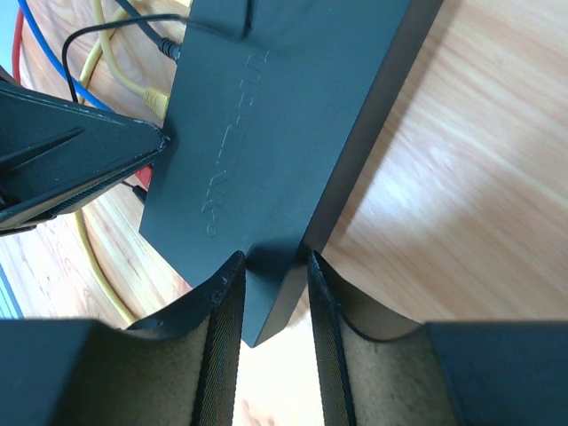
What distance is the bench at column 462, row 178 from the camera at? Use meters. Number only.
0.118
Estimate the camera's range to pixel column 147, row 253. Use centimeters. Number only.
24.3
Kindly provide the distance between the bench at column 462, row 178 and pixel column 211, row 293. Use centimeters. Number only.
9.2
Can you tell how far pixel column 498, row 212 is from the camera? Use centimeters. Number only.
11.2
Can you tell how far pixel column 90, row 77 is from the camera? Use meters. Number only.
0.266
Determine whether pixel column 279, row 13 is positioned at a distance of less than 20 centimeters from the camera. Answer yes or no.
yes
